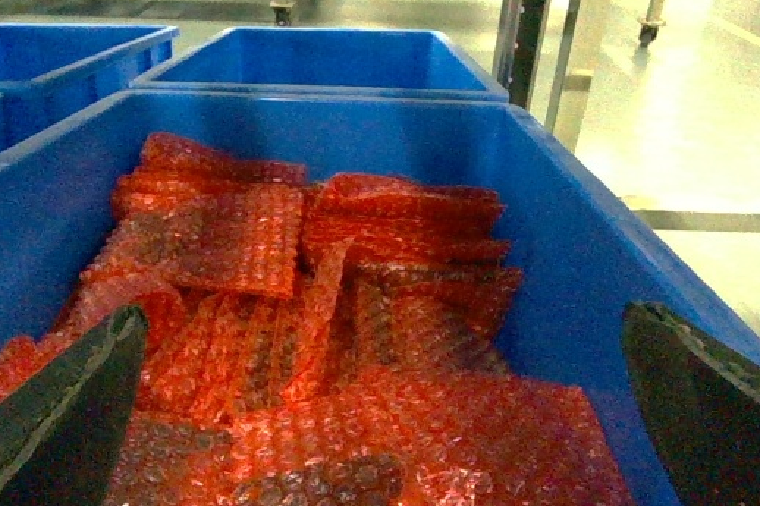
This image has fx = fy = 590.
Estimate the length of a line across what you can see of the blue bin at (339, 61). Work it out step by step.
Actual span ≈ 34.4 cm
Opposite edges: (177, 57), (481, 66)
Span in pixels = √((481 − 177)² + (66 − 57)²) = 304 px
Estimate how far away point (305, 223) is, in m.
0.423
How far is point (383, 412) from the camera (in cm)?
24.4
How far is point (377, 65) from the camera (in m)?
0.952
